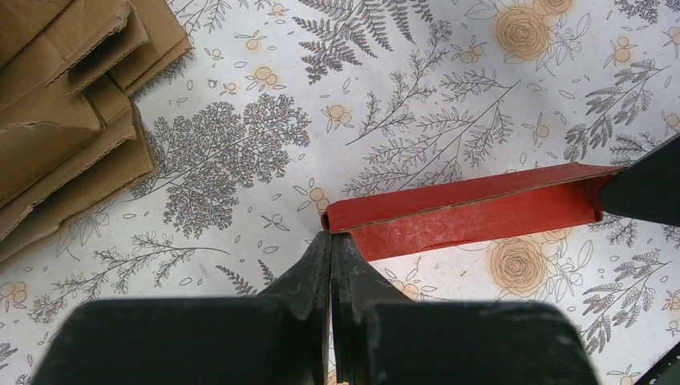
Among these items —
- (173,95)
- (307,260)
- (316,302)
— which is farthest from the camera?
(173,95)

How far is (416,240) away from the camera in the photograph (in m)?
0.153

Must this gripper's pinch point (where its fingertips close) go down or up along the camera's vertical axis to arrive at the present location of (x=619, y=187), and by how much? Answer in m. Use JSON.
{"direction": "up", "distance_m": 0.022}

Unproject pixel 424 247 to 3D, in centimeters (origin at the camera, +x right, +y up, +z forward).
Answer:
(3.7, -2.3, 15.5)

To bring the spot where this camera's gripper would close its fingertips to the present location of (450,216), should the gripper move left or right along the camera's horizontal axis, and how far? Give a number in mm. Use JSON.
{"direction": "right", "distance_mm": 50}

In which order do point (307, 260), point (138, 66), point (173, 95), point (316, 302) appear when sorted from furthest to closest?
point (173, 95) → point (138, 66) → point (307, 260) → point (316, 302)

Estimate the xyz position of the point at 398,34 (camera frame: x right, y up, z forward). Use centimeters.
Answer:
(4.2, 11.9, 25.4)

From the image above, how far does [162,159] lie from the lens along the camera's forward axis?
0.778 ft

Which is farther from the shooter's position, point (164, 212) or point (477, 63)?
point (477, 63)

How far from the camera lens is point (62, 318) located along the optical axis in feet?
0.729

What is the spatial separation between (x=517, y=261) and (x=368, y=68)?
0.564 feet

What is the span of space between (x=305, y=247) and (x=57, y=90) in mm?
186

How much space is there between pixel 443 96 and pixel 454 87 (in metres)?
0.011

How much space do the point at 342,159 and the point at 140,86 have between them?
141mm

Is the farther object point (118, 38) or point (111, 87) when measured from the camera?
point (111, 87)

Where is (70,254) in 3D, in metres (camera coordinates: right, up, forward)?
(-0.181, -0.039, 0.227)

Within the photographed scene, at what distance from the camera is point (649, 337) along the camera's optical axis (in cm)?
23.3

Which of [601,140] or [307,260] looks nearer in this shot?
[307,260]

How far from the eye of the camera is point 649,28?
261 mm

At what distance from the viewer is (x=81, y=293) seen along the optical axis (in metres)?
0.224

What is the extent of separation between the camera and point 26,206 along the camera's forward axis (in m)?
0.170

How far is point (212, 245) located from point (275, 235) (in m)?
0.043

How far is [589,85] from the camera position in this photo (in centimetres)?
25.4

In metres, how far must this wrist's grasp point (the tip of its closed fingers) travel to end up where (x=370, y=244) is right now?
0.016

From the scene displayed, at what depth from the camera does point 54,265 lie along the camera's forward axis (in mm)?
226

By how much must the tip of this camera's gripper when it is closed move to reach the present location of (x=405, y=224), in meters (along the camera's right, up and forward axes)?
(0.030, 0.006, 0.002)

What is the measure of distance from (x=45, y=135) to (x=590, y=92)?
34.3 centimetres
